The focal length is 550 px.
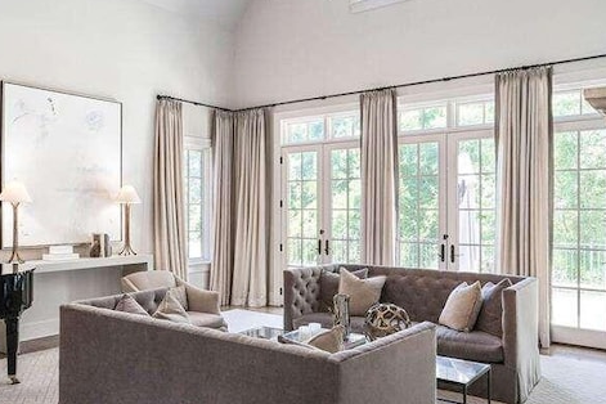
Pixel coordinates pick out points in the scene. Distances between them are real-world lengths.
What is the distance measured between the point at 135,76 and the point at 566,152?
16.8 ft

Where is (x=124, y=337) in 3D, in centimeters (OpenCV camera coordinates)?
(-93, 70, 277)

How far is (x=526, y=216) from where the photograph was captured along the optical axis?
5.78 meters

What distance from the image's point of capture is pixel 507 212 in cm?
589

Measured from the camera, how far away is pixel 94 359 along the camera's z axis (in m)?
2.90

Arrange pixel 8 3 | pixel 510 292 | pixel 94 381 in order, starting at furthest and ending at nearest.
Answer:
1. pixel 8 3
2. pixel 510 292
3. pixel 94 381

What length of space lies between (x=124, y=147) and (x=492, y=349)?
4.90 meters

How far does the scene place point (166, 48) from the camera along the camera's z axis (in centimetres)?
741

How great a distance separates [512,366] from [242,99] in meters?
5.70

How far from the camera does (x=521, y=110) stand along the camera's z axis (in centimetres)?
584

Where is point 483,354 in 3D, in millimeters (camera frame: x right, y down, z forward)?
(1340, 1138, 4081)

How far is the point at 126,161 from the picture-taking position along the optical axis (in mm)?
6837

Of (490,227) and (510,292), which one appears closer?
(510,292)

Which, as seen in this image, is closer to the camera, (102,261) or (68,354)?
(68,354)

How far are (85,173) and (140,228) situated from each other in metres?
1.05

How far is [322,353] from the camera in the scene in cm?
214

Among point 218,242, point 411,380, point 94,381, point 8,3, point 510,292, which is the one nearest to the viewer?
point 411,380

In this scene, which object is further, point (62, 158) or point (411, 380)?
point (62, 158)

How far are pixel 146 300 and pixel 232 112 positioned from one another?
4646 mm

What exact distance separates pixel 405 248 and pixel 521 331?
274cm

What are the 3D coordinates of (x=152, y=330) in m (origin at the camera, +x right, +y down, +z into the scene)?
(-0.75, 0.63, 2.66)

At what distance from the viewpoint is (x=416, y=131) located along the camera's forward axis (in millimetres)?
6742

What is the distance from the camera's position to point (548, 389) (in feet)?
14.2
